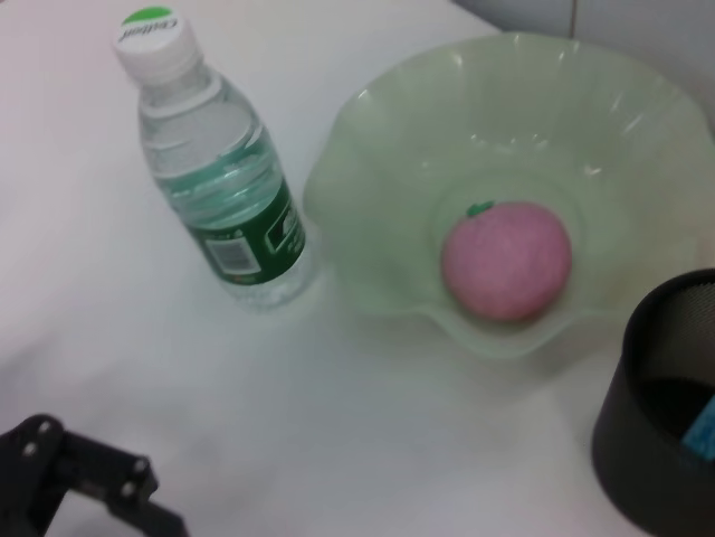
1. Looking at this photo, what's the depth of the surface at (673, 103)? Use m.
0.37 m.
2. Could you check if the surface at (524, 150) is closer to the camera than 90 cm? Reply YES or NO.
YES.
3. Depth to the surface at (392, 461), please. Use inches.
13 in.
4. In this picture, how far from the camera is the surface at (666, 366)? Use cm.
32 cm.
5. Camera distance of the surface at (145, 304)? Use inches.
16 in.
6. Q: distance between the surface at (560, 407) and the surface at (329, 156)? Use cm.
18 cm.
